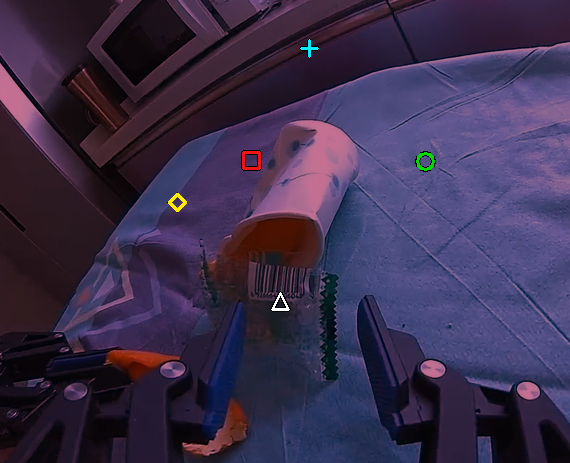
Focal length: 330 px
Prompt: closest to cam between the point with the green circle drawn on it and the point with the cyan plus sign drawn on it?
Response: In the comparison between the point with the green circle drawn on it and the point with the cyan plus sign drawn on it, the closer to the camera is the point with the green circle drawn on it.

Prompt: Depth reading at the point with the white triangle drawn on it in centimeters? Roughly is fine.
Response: The distance from the camera to the point with the white triangle drawn on it is 14 centimeters.

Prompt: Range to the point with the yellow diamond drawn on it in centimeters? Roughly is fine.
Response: Measured from the camera, the point with the yellow diamond drawn on it is 36 centimeters away.

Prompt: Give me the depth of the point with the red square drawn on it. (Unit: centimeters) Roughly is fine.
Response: The camera is separated from the point with the red square drawn on it by 32 centimeters.

